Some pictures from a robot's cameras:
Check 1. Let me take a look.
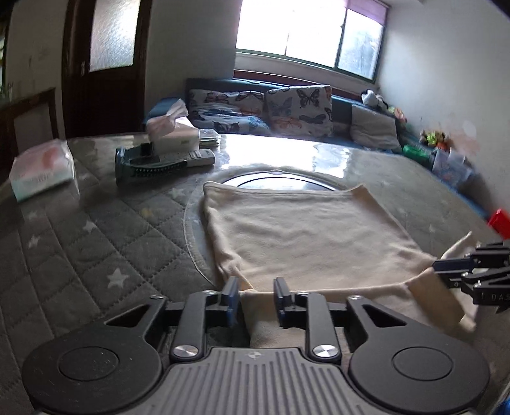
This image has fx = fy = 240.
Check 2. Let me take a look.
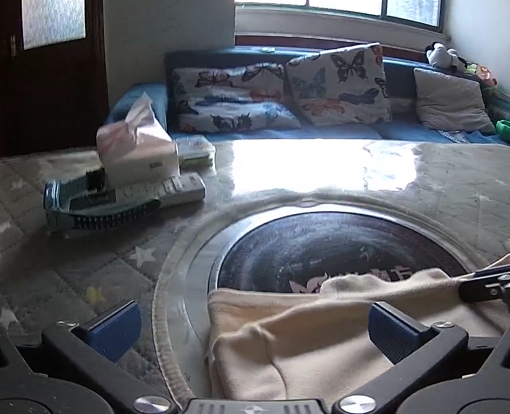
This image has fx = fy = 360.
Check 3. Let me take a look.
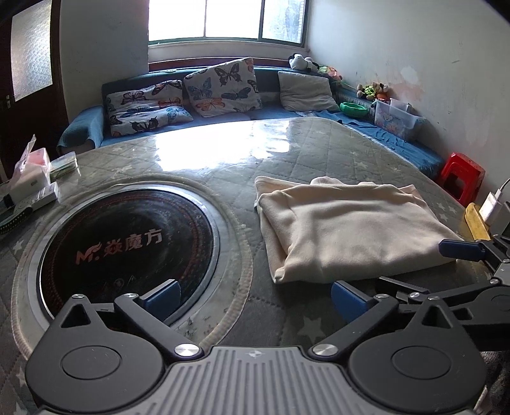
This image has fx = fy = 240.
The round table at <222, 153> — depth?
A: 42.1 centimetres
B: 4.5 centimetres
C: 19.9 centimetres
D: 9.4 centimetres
A: 42.1 centimetres
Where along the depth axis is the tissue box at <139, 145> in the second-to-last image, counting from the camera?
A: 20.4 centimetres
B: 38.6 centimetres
B: 38.6 centimetres
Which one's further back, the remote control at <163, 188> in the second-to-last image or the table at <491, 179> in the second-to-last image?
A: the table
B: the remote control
A: the table
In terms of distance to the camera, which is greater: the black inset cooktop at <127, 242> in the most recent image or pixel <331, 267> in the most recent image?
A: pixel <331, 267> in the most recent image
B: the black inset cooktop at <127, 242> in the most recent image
B: the black inset cooktop at <127, 242> in the most recent image
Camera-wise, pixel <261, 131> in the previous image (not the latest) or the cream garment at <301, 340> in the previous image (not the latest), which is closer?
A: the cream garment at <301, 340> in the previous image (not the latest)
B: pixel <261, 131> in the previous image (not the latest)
A: the cream garment at <301, 340> in the previous image (not the latest)
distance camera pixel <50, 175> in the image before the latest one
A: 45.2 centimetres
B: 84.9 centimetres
A: 45.2 centimetres
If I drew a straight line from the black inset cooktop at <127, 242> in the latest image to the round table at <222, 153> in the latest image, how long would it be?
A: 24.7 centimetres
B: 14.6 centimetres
A: 24.7 centimetres
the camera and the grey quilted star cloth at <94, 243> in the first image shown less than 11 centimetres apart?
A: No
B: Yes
A: No
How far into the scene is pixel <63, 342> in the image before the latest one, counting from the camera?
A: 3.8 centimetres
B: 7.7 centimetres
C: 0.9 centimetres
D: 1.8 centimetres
B: 7.7 centimetres
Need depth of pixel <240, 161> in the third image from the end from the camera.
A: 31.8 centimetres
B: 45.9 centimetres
B: 45.9 centimetres
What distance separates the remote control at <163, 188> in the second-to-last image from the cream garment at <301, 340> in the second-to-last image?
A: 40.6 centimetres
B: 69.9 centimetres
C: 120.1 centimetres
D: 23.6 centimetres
D: 23.6 centimetres
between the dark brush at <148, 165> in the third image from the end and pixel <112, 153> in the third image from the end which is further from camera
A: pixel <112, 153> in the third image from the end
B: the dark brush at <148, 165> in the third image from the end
A: pixel <112, 153> in the third image from the end
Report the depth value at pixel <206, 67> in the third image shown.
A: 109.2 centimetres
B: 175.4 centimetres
B: 175.4 centimetres
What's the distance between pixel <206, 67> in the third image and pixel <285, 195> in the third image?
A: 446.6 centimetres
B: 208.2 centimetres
B: 208.2 centimetres
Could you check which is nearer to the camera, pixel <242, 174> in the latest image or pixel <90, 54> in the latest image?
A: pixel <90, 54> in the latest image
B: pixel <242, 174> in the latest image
B: pixel <242, 174> in the latest image
